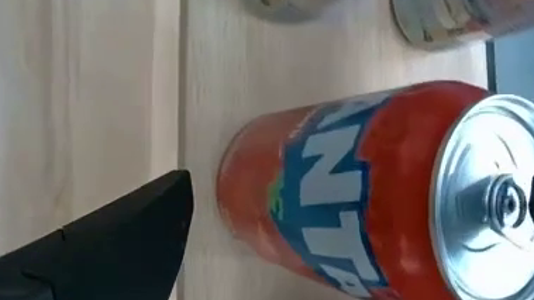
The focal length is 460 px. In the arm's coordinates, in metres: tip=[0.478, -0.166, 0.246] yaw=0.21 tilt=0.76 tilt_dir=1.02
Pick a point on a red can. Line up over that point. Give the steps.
Red can: pixel (413, 211)
Spot straight below the gripper: (374, 188)
Gap right in the picture ≈ 0.003 m
Gap up in the picture ≈ -0.006 m
Picture right, in the arm's axes = (cos(yaw), sin(yaw)) = (cos(0.21), sin(0.21)) = (0.978, 0.208)
Picture up, in the arm's axes = (-sin(yaw), cos(yaw)) = (-0.208, 0.978)
Move = gap right * picture right + gap up * picture up = 0.003 * (0.978, 0.208) + (-0.006) * (-0.208, 0.978) = (0.004, -0.005) m
Goal = tip + move = (0.478, -0.166) + (0.004, -0.005) = (0.482, -0.171) m
Length of the move = sqrt(0.004^2 + (-0.005)^2) = 0.006 m
Lined up already (within 0.02 m)? 0.006 < 0.02, so yes
